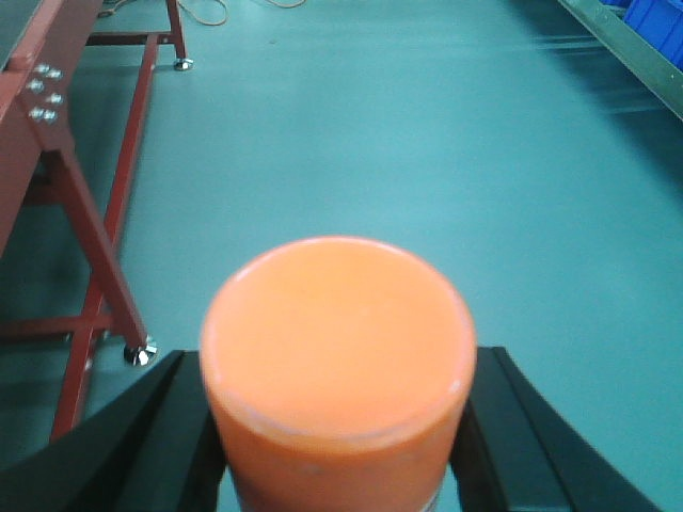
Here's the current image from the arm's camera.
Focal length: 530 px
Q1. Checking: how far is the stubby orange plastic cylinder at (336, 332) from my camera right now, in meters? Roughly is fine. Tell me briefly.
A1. Looks like 0.1 metres.

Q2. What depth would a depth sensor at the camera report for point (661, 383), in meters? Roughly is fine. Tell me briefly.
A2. Maybe 1.3 metres.

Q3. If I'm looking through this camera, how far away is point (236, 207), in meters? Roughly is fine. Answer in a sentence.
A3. It's 1.6 metres away.

